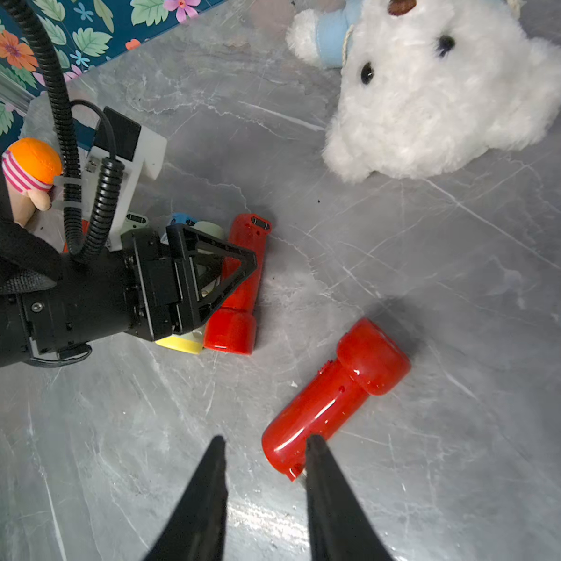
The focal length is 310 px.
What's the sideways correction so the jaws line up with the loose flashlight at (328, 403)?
4.8 cm right to line up with the loose flashlight at (328, 403).
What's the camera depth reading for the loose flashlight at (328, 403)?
The camera is 21.8 cm from the loose flashlight at (328, 403).
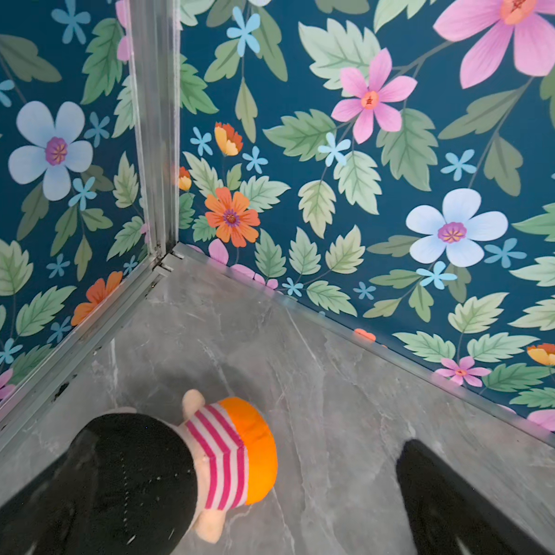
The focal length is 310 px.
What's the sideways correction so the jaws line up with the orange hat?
1.8 cm left to line up with the orange hat.
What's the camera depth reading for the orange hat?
The camera is 26.0 cm from the orange hat.
